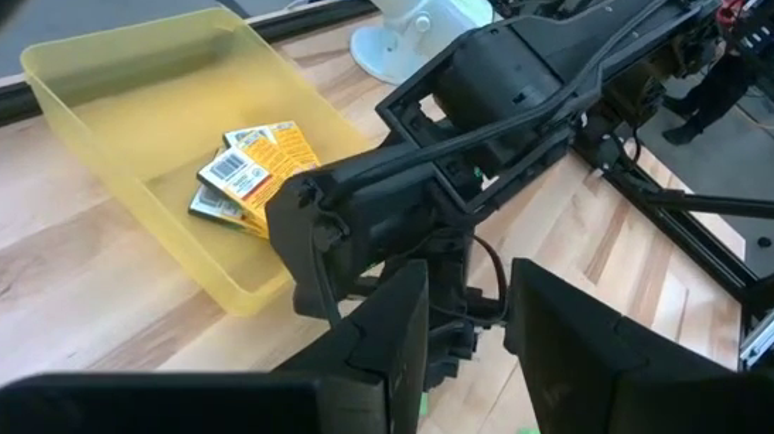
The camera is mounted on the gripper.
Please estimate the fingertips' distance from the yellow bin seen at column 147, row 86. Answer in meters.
0.444 m
